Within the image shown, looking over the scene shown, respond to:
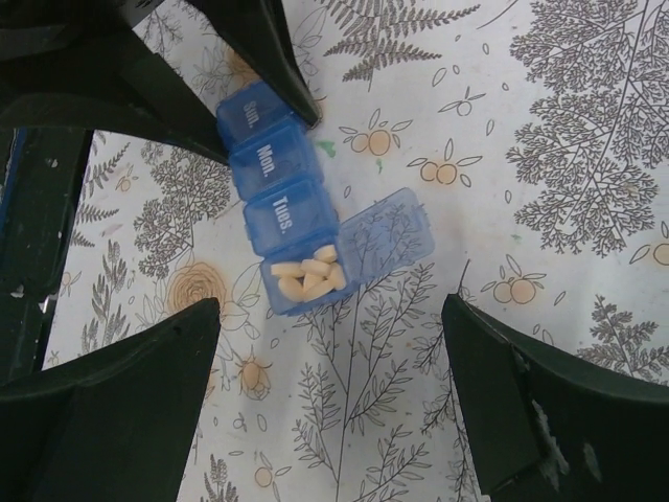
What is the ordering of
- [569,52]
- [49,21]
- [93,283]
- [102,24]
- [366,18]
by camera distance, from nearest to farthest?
[49,21]
[102,24]
[569,52]
[366,18]
[93,283]

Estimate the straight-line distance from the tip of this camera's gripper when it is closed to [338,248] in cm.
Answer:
4.1

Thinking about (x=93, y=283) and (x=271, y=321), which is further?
(x=93, y=283)

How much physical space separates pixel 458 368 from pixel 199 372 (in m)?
0.083

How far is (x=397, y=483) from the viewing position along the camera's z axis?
0.178 metres

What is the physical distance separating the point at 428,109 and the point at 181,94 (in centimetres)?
11.6

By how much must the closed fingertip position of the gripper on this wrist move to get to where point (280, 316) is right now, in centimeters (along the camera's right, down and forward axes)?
(-2.6, 1.1, 5.7)

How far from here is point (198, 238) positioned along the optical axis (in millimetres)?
230

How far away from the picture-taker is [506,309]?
0.171 meters

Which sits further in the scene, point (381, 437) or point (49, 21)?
point (381, 437)

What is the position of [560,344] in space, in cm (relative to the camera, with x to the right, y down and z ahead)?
(9.0, 3.6, 16.3)

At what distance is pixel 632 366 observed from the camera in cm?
15.4

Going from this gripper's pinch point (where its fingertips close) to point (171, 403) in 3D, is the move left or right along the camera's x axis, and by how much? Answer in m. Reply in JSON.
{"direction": "left", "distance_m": 0.041}

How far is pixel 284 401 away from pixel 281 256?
7.2 centimetres

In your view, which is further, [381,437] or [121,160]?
[121,160]

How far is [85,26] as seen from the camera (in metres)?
0.143

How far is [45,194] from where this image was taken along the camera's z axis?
0.283m

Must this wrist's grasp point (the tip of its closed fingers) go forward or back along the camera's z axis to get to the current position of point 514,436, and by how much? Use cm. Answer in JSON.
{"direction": "back", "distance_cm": 5.7}

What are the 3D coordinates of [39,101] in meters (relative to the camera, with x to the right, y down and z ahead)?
(-0.090, -0.047, 0.124)

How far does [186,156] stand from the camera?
240 millimetres

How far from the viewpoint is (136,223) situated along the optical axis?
0.247 metres

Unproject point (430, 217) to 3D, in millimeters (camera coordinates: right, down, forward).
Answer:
(43, -18, 187)

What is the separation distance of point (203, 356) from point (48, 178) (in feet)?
0.776

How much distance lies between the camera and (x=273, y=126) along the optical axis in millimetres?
195

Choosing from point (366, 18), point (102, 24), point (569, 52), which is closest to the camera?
point (102, 24)

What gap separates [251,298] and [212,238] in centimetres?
4.2

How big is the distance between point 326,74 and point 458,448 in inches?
7.45
